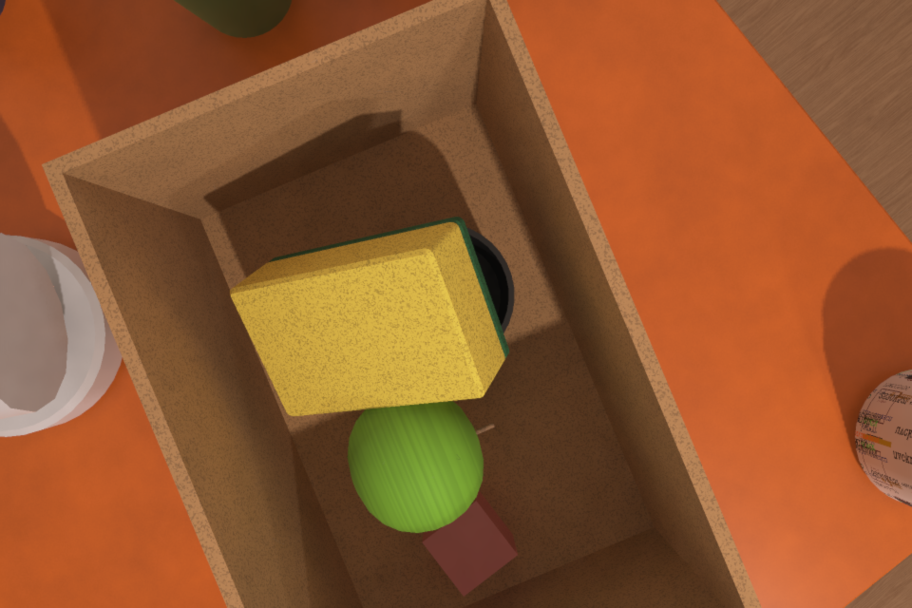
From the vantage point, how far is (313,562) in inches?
16.38

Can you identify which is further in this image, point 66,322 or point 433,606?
point 433,606

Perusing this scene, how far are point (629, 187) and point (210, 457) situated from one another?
296mm

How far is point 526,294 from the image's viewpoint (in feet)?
1.561

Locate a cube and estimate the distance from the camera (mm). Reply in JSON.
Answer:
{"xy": [472, 545], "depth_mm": 436}

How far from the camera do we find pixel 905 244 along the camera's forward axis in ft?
1.570

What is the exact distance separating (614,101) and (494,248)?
0.151 metres

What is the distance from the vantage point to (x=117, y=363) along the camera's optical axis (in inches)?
18.50

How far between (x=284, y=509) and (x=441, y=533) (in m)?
0.091

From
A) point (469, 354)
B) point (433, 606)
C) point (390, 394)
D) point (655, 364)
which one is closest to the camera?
point (655, 364)

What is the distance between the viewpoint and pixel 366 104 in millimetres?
386

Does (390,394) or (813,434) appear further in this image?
(813,434)

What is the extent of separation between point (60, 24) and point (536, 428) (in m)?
0.393

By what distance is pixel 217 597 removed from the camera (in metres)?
0.478

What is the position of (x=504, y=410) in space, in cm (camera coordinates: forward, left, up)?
(47.6, -3.1, -6.7)

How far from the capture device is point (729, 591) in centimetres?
32.6

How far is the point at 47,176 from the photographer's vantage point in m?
0.309

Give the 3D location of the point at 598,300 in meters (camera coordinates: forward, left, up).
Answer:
(0.347, -0.065, 0.002)
